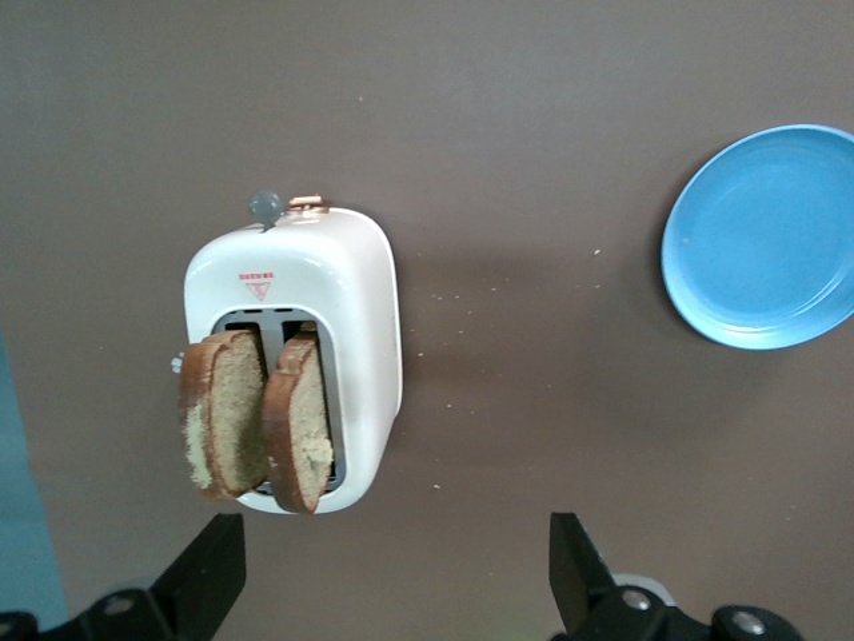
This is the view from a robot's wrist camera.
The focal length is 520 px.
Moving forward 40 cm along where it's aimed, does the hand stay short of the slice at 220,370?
Nope
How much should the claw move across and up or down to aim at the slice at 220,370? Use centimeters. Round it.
12 left and 2 up
